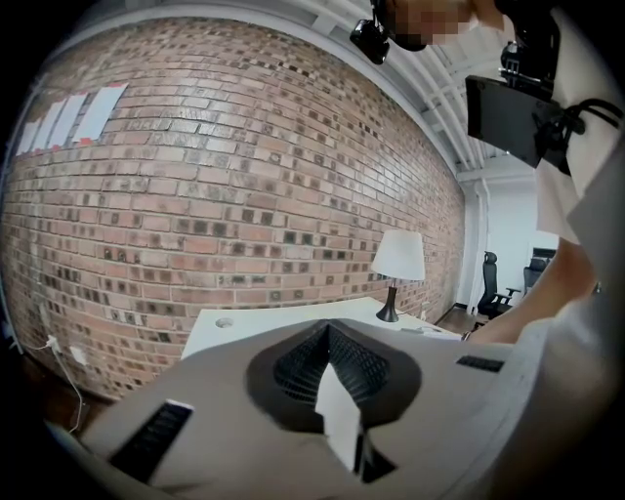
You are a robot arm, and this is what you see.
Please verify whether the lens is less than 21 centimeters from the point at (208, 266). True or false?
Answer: false
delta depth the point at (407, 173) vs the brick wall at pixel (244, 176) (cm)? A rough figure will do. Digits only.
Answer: 48
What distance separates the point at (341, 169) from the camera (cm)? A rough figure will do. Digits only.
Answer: 66
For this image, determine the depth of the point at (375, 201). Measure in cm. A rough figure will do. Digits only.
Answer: 78
